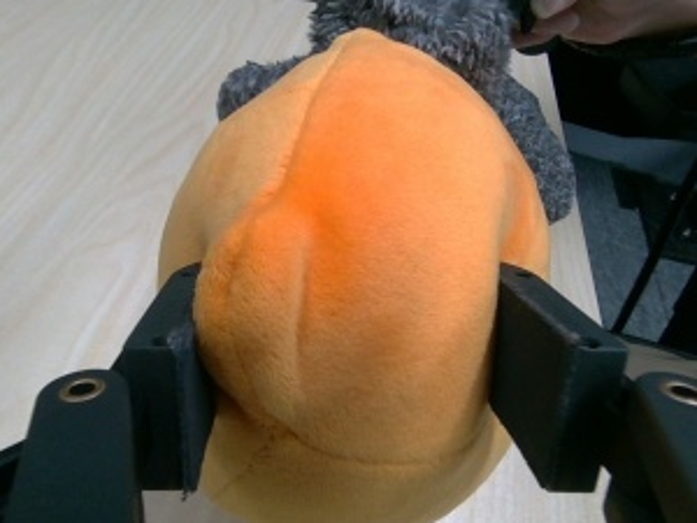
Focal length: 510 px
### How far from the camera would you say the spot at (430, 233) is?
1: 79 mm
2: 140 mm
1

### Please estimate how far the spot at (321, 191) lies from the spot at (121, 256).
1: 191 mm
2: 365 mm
1

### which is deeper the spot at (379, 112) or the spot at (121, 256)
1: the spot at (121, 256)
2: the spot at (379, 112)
1

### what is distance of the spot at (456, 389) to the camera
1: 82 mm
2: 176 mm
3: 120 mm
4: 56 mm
1

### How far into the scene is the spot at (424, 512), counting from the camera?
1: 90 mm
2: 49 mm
1

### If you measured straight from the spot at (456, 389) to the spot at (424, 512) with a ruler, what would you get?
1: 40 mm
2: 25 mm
2

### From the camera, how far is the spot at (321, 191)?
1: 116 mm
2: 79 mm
2

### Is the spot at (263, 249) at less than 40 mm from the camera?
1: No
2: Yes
1

